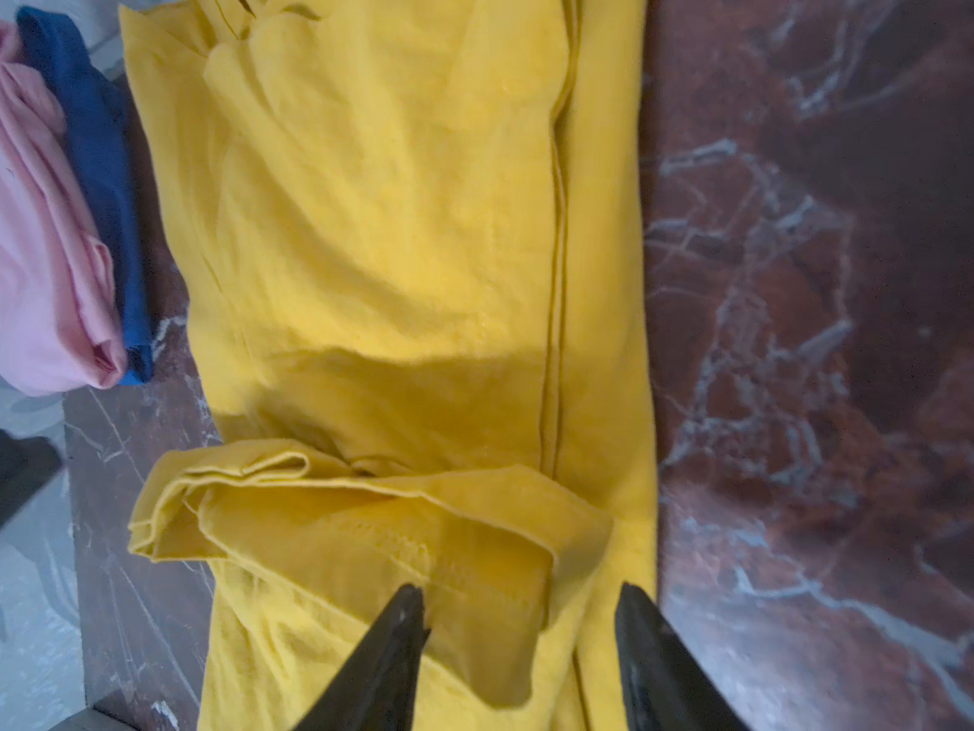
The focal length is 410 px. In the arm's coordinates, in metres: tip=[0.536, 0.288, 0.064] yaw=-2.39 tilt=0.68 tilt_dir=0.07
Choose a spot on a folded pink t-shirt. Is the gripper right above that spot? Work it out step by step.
Folded pink t-shirt: pixel (28, 254)
Where the gripper would land: (517, 596)
Error right in the image ≈ -0.358 m
Error up in the image ≈ 0.110 m
Image right, in the arm's axes = (cos(yaw), sin(yaw)) = (cos(-2.39), sin(-2.39)) = (-0.731, -0.683)
Image up, in the arm's axes = (-sin(yaw), cos(yaw)) = (0.683, -0.731)
Move = error right * image right + error up * image up = -0.358 * (-0.731, -0.683) + 0.110 * (0.683, -0.731) = (0.337, 0.164) m
New position = tip + move = (0.536, 0.288) + (0.337, 0.164) = (0.873, 0.452) m
Length of the move = sqrt(0.337^2 + 0.164^2) = 0.375 m
Lined up (within 0.02 m)? 0.375 >= 0.02, so no
